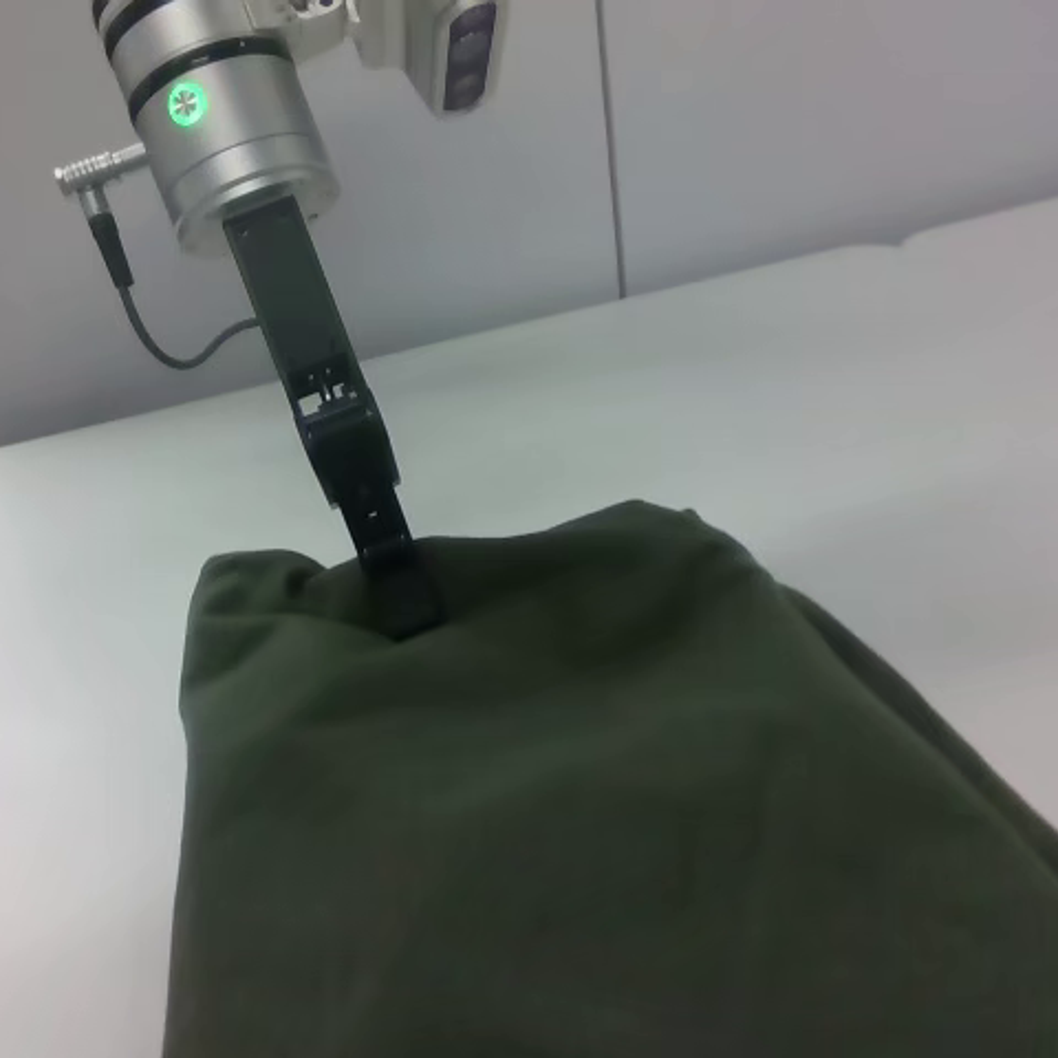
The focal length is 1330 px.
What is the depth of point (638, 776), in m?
0.38
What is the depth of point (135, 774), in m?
0.43
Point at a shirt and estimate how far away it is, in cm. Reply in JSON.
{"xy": [600, 796], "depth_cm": 37.0}
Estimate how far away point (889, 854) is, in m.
0.34
